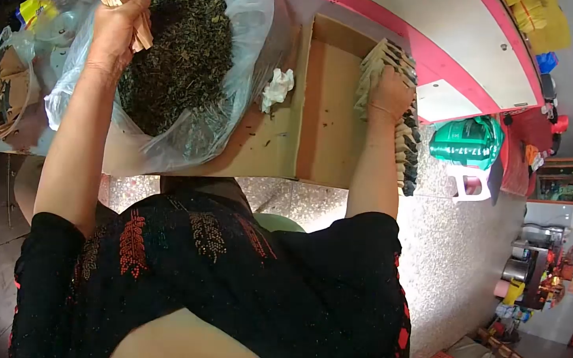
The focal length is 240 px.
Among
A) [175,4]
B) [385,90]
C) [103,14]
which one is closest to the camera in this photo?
[103,14]

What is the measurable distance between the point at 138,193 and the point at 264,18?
806mm

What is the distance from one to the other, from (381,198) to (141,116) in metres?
0.386

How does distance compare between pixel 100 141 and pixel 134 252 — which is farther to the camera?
pixel 100 141

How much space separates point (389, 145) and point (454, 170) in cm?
160.1

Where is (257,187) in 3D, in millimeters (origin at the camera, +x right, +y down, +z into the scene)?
(-119, 34, 994)

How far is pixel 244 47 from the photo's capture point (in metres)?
0.328

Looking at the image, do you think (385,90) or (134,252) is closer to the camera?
(134,252)

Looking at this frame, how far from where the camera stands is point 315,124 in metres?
0.473

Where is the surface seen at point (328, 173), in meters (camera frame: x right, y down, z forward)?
(0.085, -0.010, 0.486)

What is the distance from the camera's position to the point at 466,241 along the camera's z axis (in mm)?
1862

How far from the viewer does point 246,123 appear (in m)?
0.422

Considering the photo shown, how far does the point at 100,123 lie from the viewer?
0.207 m

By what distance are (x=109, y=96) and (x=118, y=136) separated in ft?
0.311

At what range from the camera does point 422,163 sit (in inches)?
57.17

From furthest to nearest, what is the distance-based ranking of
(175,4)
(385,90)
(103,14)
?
(385,90) → (175,4) → (103,14)

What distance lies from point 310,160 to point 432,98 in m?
0.922

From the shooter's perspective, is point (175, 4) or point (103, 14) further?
point (175, 4)

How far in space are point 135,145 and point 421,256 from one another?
178.9 cm

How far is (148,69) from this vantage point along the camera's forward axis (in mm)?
276

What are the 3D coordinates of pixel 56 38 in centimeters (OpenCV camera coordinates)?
(-45.6, -28.5, 25.3)

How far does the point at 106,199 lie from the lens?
0.763 meters

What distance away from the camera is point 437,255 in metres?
1.574
